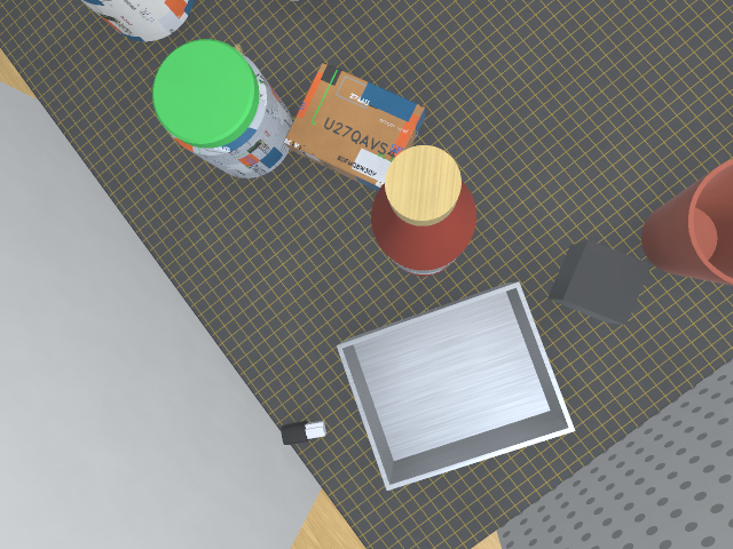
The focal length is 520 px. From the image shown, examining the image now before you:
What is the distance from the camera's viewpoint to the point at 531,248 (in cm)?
42.4

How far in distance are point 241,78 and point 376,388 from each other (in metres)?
0.258

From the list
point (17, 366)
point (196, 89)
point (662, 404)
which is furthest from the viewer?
point (17, 366)

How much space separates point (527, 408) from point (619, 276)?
12.7cm

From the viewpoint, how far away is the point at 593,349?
416 millimetres

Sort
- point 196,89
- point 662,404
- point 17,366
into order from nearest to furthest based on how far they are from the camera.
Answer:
1. point 196,89
2. point 662,404
3. point 17,366

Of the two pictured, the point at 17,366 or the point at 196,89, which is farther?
the point at 17,366

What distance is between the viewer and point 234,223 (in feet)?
1.483

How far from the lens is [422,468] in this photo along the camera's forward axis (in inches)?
15.18

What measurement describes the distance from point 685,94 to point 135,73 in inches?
18.38

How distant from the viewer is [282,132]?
1.355 ft

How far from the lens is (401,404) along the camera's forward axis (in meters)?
0.428

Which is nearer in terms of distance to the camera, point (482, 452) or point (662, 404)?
point (482, 452)

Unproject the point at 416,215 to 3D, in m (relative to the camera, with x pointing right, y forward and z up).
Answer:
(0.020, 0.204, 0.023)

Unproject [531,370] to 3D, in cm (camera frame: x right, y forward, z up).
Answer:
(13.3, 41.7, -7.7)

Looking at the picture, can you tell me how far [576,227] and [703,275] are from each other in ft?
0.345

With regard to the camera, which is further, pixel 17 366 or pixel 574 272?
pixel 17 366

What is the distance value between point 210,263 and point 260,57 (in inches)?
7.32

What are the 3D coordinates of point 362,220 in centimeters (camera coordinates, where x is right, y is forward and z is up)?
(-0.3, 44.0, 4.6)

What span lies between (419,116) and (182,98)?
17.6 centimetres

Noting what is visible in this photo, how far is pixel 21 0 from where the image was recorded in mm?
482

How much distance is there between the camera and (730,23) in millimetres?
412

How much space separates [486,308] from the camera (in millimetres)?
423
